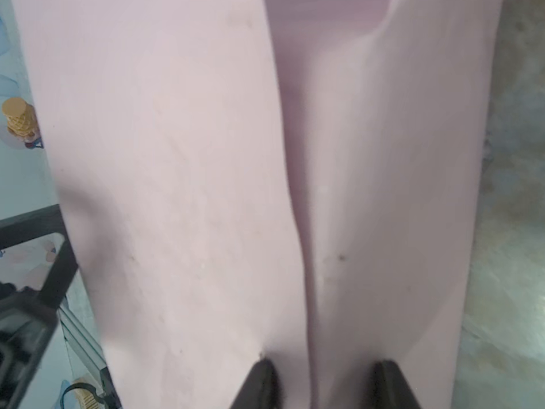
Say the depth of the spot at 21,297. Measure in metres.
roughly 0.140m
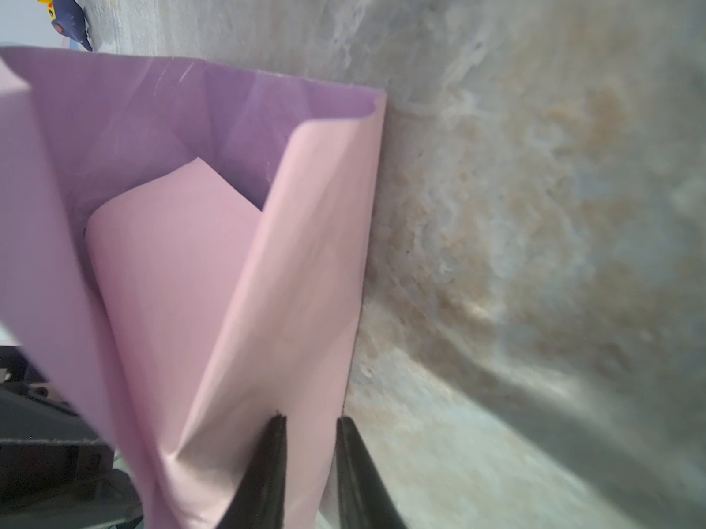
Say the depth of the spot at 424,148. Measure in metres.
roughly 0.082m
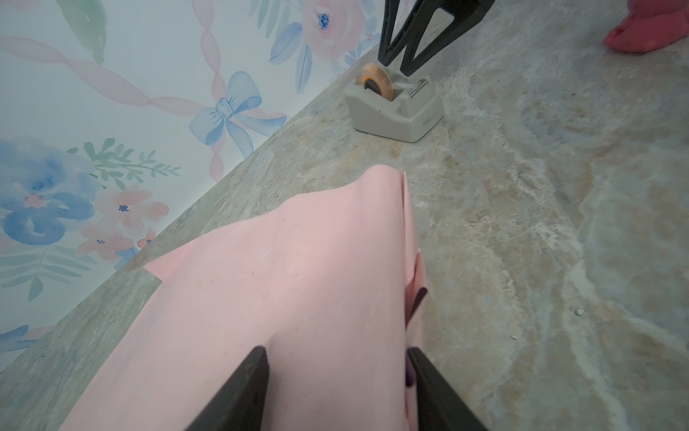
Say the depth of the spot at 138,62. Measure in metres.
roughly 0.365m
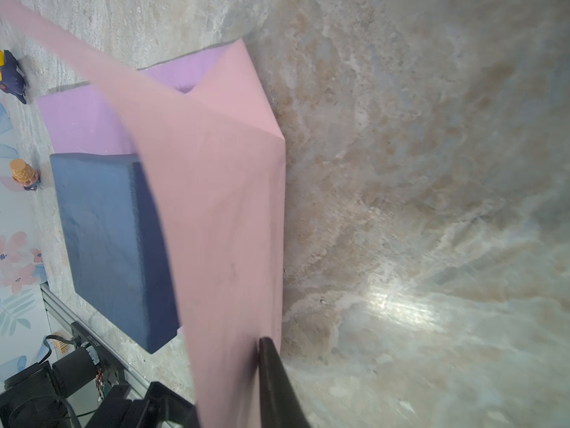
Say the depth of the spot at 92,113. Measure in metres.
roughly 0.272m
